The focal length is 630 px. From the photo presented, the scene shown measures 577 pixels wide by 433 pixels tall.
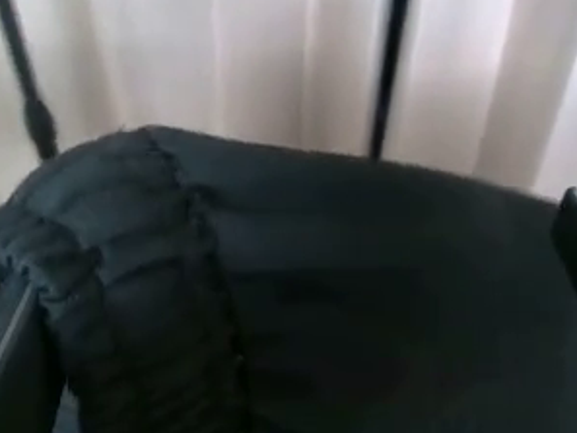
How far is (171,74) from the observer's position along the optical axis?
0.80 metres

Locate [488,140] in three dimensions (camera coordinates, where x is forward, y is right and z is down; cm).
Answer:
(71.1, 22.6, -8.5)

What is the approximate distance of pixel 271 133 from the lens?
0.79m

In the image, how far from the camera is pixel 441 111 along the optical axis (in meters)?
0.69

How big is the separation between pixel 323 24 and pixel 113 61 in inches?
11.60

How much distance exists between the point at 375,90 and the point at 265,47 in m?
0.13

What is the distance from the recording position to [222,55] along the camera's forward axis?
741 mm

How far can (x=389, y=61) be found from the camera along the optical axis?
2.198 feet

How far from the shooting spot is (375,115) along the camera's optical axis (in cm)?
72.8

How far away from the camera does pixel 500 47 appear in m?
0.62

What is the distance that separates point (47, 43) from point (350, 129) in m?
0.41

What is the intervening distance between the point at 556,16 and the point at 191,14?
1.256ft

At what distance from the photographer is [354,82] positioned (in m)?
0.71

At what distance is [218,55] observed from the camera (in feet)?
2.44

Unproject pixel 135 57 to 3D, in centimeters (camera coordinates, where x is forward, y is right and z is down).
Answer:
(78.4, -19.0, -19.7)

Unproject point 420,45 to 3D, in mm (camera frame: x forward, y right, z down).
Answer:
(641, 134, -172)
